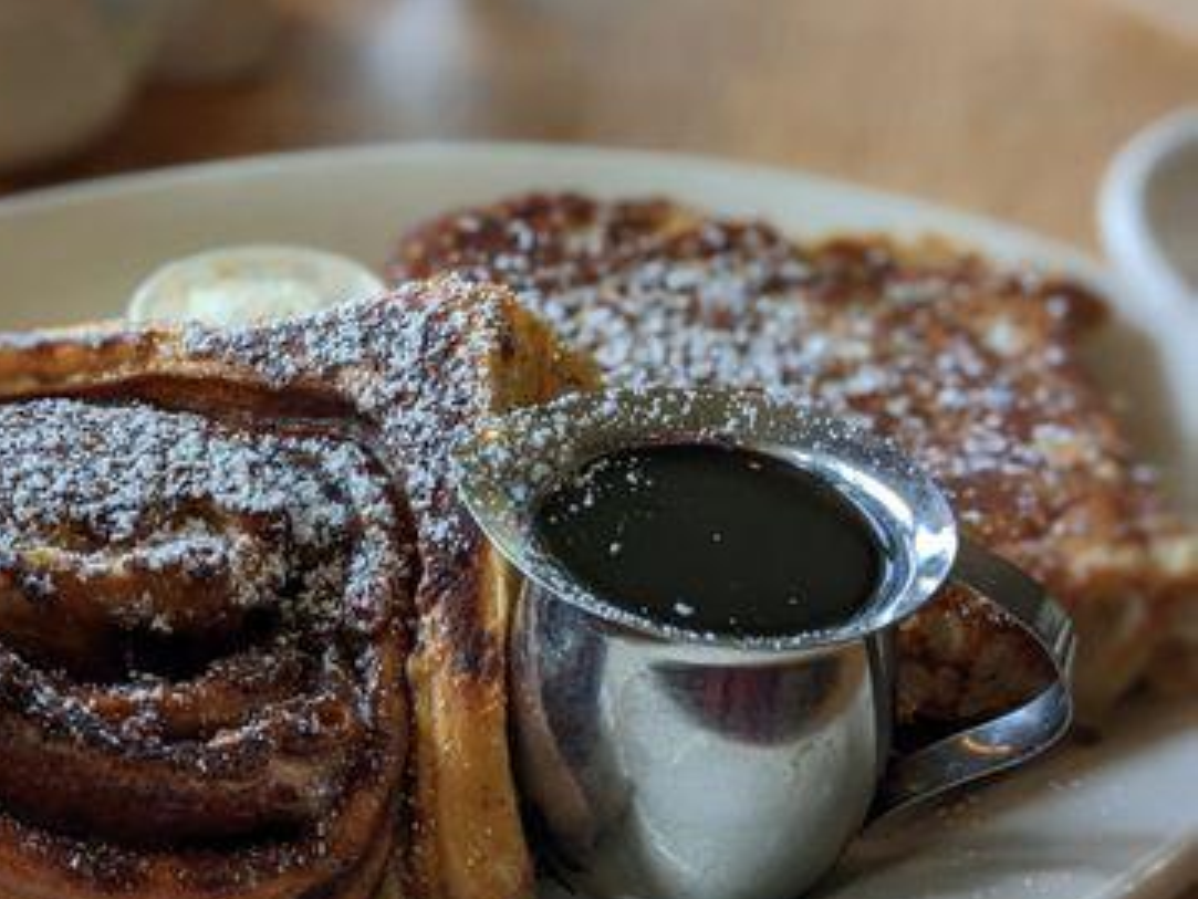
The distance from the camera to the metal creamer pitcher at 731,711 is 15.8 inches.
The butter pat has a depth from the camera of 20.4 inches.
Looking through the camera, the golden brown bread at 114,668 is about 16.5 inches away.
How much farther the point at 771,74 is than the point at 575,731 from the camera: 10.8 inches.
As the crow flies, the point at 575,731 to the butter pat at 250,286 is 5.2 inches.
